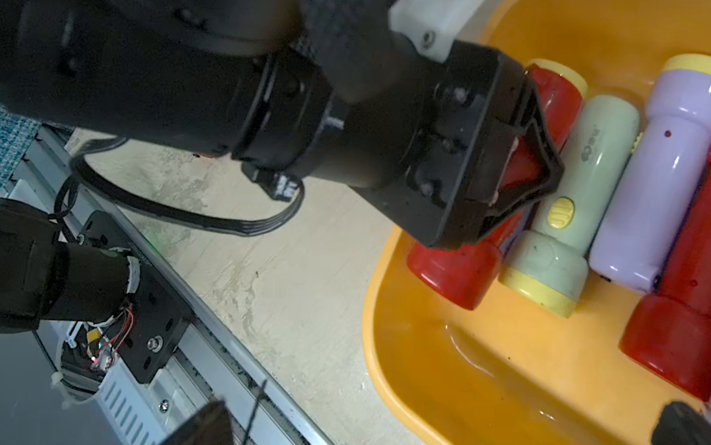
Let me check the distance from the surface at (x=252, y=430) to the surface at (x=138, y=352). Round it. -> 15cm
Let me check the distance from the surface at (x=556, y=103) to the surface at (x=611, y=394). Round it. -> 16cm
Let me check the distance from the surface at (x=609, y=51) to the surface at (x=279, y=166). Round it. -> 23cm
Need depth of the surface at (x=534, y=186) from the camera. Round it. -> 20cm
